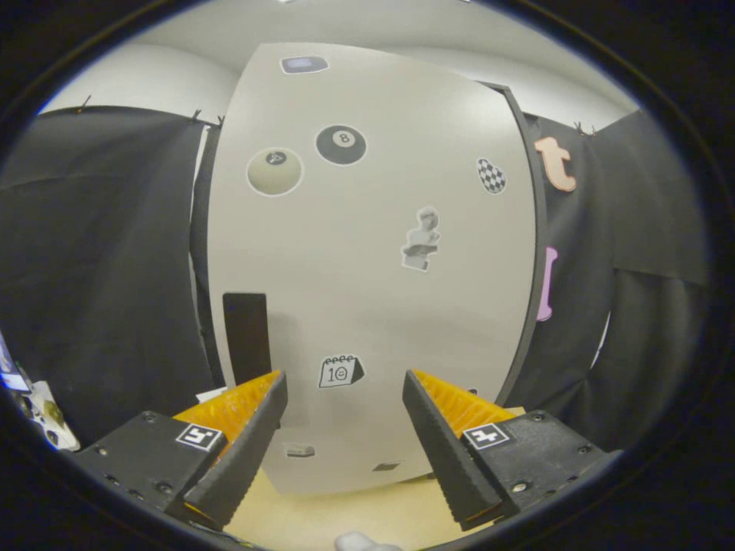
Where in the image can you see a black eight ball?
[341,145]

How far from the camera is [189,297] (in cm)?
87.5

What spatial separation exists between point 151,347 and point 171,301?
25.3cm

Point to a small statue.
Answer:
(422,239)

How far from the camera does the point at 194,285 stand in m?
0.927

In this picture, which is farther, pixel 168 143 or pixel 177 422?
pixel 168 143

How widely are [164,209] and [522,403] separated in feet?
6.064

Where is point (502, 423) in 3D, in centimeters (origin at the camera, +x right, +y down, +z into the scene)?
(6.3, 7.3, 7.6)

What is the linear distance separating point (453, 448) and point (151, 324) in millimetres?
1109

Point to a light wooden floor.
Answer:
(332,513)

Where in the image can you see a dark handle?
(246, 337)

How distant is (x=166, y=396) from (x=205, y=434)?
116.9 centimetres

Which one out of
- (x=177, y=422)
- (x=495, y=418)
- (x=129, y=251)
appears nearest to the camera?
(x=177, y=422)

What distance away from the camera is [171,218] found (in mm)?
777

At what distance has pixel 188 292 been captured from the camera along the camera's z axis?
34.33 inches

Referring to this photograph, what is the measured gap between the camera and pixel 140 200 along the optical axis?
0.623 metres

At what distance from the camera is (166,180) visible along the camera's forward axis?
72.2 cm

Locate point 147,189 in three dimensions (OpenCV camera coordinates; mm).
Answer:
(-893, -425, 641)

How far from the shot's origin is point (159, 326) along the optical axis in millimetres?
726

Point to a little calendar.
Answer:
(340, 371)

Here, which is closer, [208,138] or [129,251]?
[129,251]

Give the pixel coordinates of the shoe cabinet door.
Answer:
(370, 306)

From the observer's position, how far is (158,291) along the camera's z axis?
736mm
